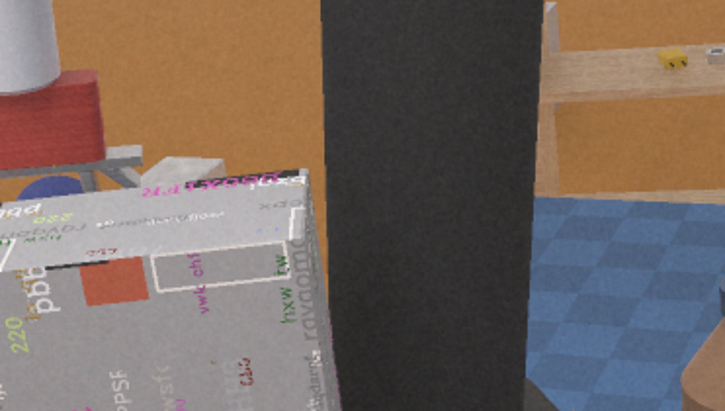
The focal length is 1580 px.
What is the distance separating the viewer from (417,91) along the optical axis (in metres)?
0.509

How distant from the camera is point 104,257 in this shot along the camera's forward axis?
46.2cm

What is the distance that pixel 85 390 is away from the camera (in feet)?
1.568

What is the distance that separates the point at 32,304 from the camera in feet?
1.532
